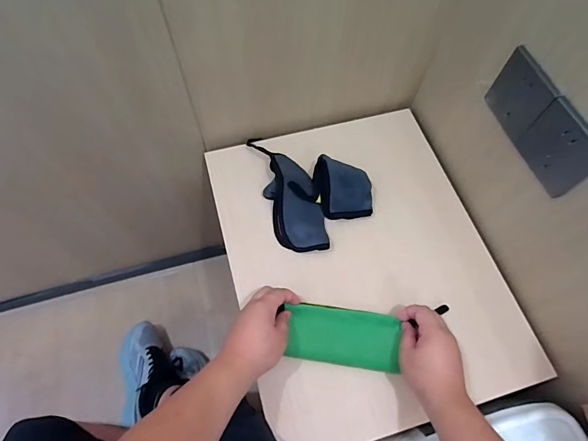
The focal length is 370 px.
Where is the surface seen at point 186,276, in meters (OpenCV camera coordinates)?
(-0.305, 0.159, 1.056)

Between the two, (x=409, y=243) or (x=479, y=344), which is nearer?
(x=479, y=344)

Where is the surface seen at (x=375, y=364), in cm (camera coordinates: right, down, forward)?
(10.8, 19.1, 49.3)

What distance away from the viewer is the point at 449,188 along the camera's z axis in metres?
0.639

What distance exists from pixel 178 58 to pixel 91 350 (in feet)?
2.739

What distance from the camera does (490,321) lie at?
547 mm

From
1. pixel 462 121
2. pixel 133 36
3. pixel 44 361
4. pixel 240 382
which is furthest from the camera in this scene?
pixel 44 361

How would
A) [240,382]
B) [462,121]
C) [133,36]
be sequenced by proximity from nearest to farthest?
[240,382] → [133,36] → [462,121]

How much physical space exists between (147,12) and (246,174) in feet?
0.885

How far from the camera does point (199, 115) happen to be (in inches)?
22.93

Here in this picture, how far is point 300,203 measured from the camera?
59.0 cm

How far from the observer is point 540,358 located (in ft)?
1.726

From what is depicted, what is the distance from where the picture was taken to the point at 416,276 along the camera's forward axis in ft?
1.874

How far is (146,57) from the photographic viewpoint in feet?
1.583

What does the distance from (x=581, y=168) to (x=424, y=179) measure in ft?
0.828

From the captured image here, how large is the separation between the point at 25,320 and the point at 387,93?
41.69 inches

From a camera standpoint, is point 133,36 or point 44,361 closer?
point 133,36

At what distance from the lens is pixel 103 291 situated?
3.354ft

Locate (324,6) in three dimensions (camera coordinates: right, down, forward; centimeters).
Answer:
(4.1, -28.8, 50.1)

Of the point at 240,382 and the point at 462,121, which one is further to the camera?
the point at 462,121

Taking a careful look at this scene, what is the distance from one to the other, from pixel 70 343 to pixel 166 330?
248 millimetres

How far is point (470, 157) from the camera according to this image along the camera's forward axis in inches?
23.36

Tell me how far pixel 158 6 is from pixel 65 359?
0.925m
